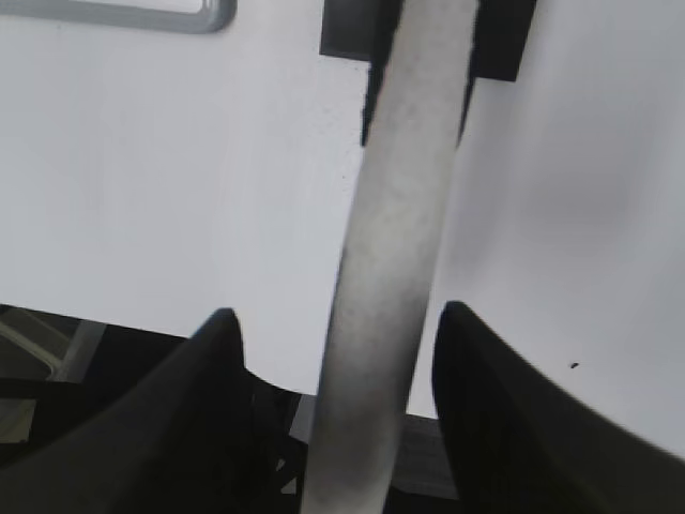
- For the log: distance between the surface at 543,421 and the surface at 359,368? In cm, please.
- The Euclidean distance from the surface at 543,421 to the surface at 359,368 measures 3 centimetres.
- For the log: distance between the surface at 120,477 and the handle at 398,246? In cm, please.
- The Euclidean distance from the surface at 120,477 to the handle at 398,246 measures 5 centimetres.
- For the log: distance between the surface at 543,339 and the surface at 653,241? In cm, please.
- The Euclidean distance from the surface at 543,339 to the surface at 653,241 measures 7 centimetres.
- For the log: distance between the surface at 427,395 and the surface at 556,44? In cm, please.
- The Euclidean distance from the surface at 427,395 to the surface at 556,44 measures 19 centimetres.
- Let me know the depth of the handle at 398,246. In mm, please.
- The handle at 398,246 lies at roughly 87 millimetres from the camera.
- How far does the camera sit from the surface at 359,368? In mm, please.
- The depth of the surface at 359,368 is 95 millimetres.
